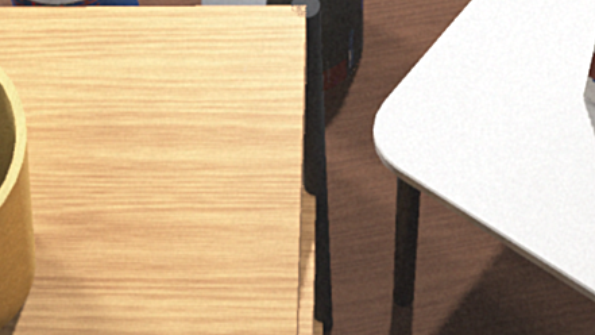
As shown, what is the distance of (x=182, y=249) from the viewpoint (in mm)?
533

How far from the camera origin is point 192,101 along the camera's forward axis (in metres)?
0.563

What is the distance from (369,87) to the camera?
0.901 metres

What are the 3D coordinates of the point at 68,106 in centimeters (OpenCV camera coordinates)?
(-8.3, -2.2, 56.4)

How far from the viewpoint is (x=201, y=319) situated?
520 millimetres

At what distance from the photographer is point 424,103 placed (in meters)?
0.701

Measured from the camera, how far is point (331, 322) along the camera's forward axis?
819mm

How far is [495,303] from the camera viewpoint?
83.1 centimetres

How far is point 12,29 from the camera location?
582mm

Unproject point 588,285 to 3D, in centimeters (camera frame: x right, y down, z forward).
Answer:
(12.0, 4.9, 65.4)

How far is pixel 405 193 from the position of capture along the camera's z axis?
72.6 cm
